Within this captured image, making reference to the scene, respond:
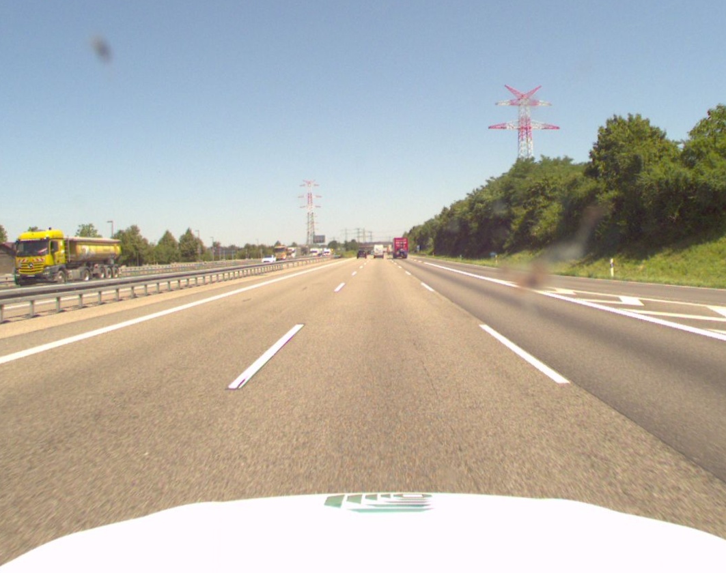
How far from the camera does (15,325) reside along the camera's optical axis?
14711 mm

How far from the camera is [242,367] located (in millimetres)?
8944

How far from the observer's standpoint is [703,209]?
35987mm

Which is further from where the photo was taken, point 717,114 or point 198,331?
point 717,114

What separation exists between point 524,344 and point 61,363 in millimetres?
6880

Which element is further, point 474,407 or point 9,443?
point 474,407

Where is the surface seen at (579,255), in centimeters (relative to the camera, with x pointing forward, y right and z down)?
(4834, 1586, -229)

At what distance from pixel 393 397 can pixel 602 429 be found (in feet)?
7.18

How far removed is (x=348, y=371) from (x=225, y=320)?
7.16 metres

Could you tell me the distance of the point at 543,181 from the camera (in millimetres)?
66228

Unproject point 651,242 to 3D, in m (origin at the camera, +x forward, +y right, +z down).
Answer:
(39.80, 17.44, -2.67)

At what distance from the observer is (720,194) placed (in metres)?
34.8

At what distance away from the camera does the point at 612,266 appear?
4077 centimetres

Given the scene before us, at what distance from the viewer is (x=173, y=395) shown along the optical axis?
7.18 metres

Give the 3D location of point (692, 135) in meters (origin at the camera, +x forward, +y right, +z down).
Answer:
(43.33, 21.91, -9.98)

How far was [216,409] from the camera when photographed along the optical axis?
21.5ft

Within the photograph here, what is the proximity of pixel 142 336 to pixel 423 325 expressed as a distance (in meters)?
5.43

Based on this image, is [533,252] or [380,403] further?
[533,252]

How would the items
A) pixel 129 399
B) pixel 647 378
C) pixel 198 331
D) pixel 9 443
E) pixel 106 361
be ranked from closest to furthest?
1. pixel 9 443
2. pixel 129 399
3. pixel 647 378
4. pixel 106 361
5. pixel 198 331

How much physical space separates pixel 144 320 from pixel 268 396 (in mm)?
9045

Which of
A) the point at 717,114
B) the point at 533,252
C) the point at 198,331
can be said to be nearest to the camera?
the point at 198,331

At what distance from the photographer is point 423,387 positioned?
7.52 metres

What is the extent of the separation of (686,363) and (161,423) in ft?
22.1
